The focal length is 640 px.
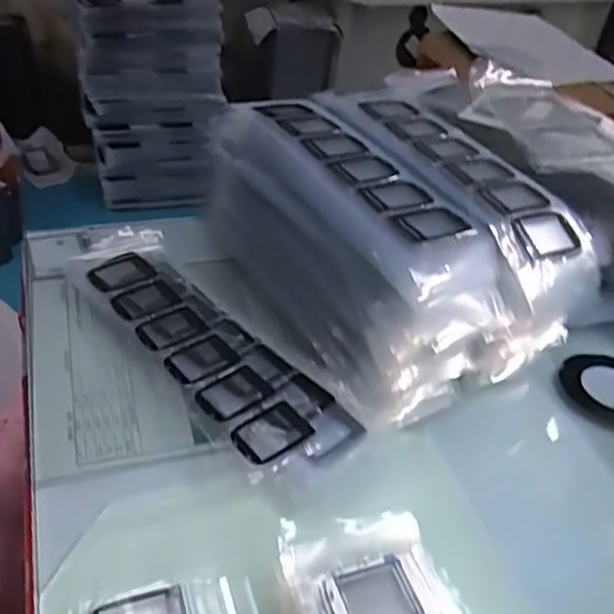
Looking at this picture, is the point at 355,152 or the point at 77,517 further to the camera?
the point at 355,152

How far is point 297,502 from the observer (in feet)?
1.282

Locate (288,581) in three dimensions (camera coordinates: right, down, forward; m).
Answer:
(-0.009, 0.137, 0.320)

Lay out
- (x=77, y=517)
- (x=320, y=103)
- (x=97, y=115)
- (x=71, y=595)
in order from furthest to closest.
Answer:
(x=97, y=115) → (x=320, y=103) → (x=77, y=517) → (x=71, y=595)

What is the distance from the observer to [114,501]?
0.397 metres

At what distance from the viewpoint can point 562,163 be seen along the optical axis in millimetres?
553

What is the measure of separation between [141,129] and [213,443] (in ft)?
5.859

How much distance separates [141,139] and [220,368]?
174.2cm

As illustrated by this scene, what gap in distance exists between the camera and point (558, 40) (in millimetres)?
1186

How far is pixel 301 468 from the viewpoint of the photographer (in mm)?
409

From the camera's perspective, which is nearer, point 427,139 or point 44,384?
point 44,384

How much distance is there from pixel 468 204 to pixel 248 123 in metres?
0.223

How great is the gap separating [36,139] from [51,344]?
2219 mm

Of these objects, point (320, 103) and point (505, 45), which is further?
point (505, 45)

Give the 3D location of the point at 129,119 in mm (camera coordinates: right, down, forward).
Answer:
(-567, -600, 2015)

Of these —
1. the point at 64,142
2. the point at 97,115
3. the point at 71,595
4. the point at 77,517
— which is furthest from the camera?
the point at 64,142

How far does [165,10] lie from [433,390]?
2.239 metres

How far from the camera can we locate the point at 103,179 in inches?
79.33

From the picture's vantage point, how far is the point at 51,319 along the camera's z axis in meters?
0.512

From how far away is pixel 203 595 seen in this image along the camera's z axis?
0.343 meters

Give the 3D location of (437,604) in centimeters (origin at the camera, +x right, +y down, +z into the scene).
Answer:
(6.5, 14.8, 32.1)

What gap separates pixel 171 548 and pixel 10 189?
1.675 metres

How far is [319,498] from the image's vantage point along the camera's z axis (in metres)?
0.394
